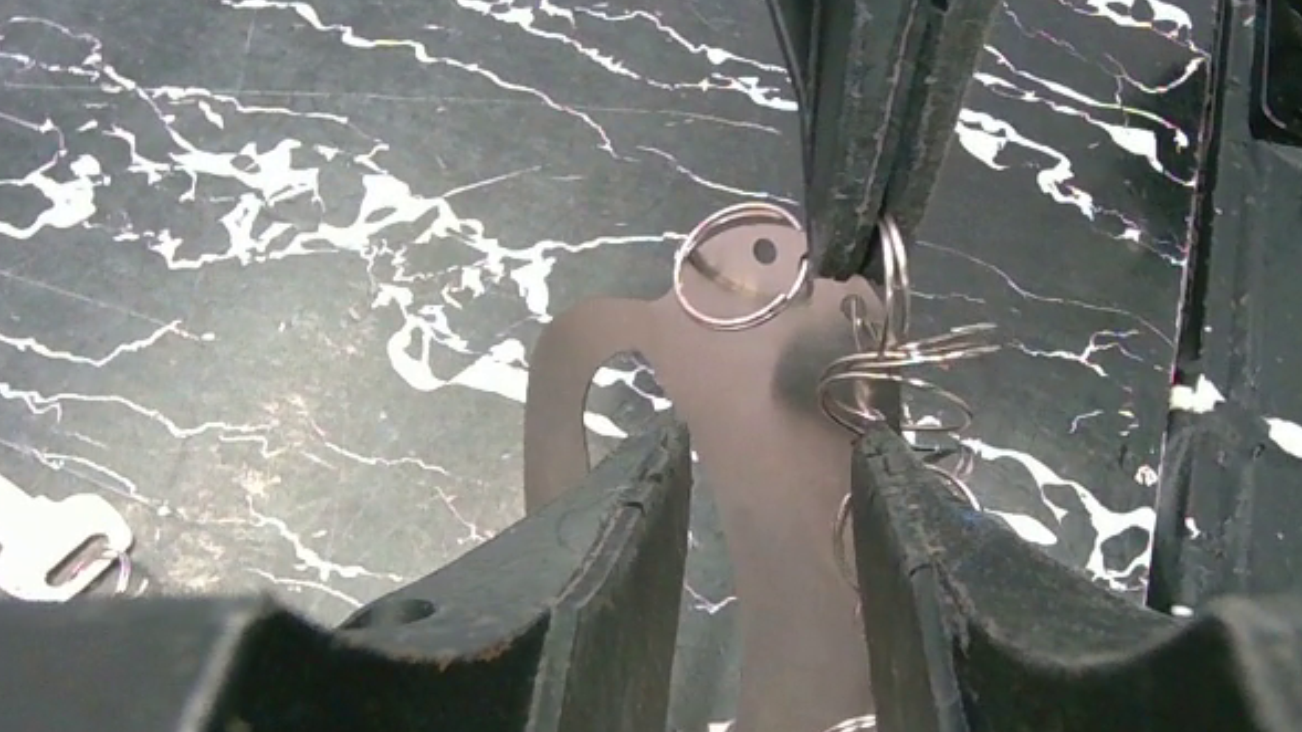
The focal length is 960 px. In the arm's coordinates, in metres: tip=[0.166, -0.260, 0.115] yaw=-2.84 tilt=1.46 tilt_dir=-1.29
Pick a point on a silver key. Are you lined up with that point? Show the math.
Silver key: pixel (40, 529)
Going straight down, the gripper lands at: (762, 447)
Gap right in the image ≈ -0.151 m
Gap up in the image ≈ 0.012 m, ignoring height (the point only appears below the landing spot because of the viewpoint)
Image right, in the arm's axes = (cos(yaw), sin(yaw)) = (cos(-2.84), sin(-2.84)) = (-0.955, -0.297)
Image up, in the arm's axes = (-sin(yaw), cos(yaw)) = (0.297, -0.955)
Move = gap right × image right + gap up × image up = -0.151 × (-0.955, -0.297) + 0.012 × (0.297, -0.955) = (0.148, 0.033) m
Goal = tip + move = (0.166, -0.260) + (0.148, 0.033) = (0.314, -0.227) m
Distance to move = √(0.148² + 0.033²) = 0.152 m
Lined up (within 0.02 m)? 0.152 ≥ 0.02, so no
